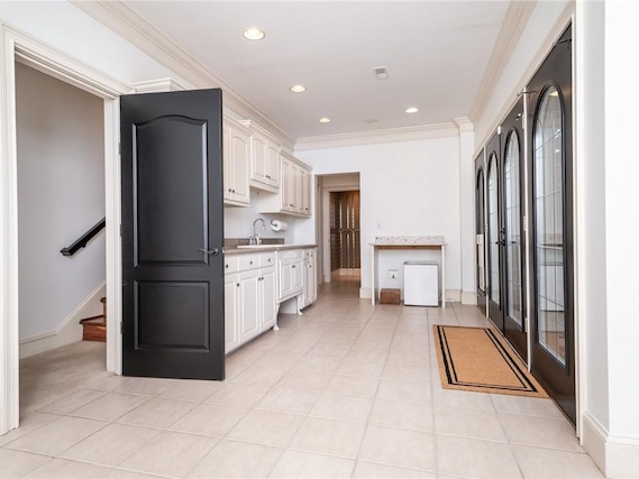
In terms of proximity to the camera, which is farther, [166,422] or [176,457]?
[166,422]

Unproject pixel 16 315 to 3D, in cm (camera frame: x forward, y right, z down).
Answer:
(192, -165, 42)

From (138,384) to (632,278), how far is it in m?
2.84

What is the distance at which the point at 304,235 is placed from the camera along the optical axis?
641 centimetres

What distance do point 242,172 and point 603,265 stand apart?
10.3ft

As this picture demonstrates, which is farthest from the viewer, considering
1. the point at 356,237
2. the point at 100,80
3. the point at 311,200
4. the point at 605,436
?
the point at 356,237

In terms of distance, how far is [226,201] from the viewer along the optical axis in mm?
3503

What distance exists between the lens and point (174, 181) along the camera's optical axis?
261 centimetres

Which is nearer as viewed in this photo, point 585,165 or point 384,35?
point 585,165

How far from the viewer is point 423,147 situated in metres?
5.87

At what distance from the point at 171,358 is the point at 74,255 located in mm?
1900

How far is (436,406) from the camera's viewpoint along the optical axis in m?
2.14

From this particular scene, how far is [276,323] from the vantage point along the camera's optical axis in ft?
13.7

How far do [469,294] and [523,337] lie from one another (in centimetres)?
275

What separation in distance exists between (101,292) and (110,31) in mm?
2580

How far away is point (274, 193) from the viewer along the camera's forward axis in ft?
16.2

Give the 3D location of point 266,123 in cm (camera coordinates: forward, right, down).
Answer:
(528, -77, -169)

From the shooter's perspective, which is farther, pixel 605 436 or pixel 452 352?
pixel 452 352

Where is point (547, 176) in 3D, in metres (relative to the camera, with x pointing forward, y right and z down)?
(2.28, 1.40, -0.39)

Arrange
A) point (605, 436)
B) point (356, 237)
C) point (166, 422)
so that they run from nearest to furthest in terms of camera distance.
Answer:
point (605, 436) → point (166, 422) → point (356, 237)

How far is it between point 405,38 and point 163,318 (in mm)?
3052

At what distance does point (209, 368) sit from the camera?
2.55m

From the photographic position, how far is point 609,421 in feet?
4.94
